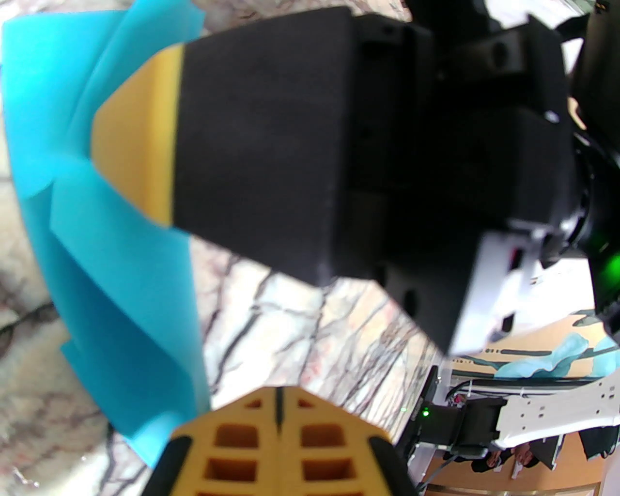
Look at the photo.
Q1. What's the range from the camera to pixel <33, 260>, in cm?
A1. Somewhere near 6.5 cm.

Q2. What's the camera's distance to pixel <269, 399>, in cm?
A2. About 7.8 cm from the camera.

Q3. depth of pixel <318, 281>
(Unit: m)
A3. The camera is 0.062 m from pixel <318, 281>.

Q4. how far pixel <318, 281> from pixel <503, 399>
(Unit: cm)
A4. 41.3 cm or so.

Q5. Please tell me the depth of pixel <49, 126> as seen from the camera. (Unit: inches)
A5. It's about 2.6 in away.

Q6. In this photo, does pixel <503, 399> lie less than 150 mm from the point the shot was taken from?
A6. no

